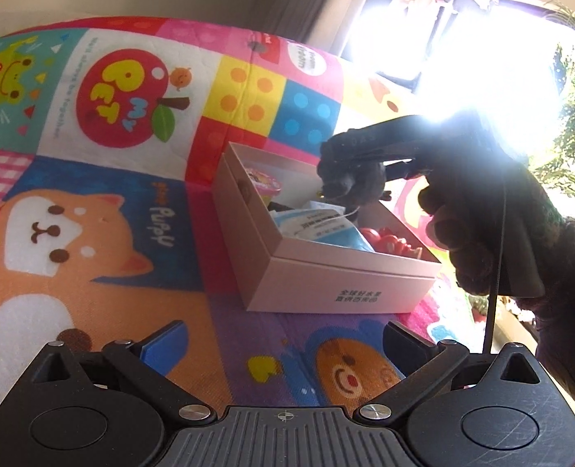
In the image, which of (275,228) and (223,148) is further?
(223,148)

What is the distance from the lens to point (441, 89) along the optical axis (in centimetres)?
226.4

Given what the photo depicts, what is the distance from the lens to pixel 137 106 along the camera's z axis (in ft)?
1.072

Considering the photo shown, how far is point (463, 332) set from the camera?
33.7 centimetres

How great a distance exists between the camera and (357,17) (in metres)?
0.615

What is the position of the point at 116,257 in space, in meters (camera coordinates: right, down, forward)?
(-0.134, 0.018, 0.213)

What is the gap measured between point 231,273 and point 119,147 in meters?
0.227

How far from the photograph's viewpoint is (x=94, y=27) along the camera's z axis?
287 mm

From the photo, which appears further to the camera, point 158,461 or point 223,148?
point 223,148

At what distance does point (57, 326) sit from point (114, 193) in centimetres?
17.8

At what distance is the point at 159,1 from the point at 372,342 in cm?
126.9

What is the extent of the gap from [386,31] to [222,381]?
267.5 centimetres

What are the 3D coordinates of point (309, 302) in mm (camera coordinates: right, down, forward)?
(18, 56, 244)

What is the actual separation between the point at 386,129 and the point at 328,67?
331mm

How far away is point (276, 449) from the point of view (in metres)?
0.046

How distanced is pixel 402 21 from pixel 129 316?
2.732 m

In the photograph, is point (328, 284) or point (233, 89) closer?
point (328, 284)

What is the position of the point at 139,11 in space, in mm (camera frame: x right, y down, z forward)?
(-549, -845, 823)

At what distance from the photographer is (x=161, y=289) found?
0.682ft

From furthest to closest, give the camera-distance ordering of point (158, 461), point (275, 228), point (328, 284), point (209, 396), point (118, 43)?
point (118, 43) → point (328, 284) → point (275, 228) → point (209, 396) → point (158, 461)

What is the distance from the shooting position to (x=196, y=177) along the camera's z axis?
0.386 metres

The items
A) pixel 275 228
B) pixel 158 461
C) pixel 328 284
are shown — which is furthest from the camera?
pixel 328 284

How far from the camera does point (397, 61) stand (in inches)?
90.86
